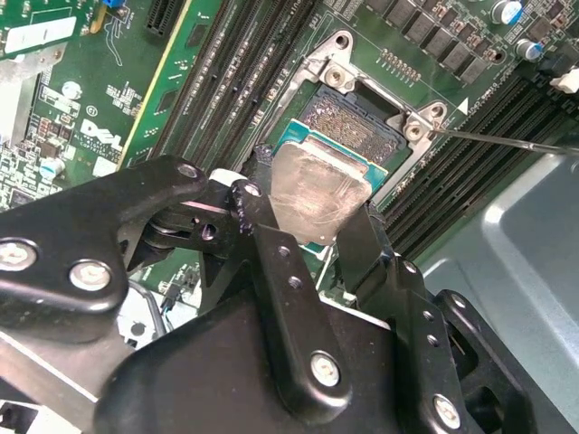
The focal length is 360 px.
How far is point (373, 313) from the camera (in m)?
0.11
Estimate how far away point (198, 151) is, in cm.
17.9
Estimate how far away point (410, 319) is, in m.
0.09
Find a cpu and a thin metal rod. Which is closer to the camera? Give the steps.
Cpu: at (316, 190), depth ~ 14.5 cm
Thin metal rod: at (507, 142), depth ~ 17.4 cm
Compare the depths: 14.5 < 17.4
Closer to the camera: cpu
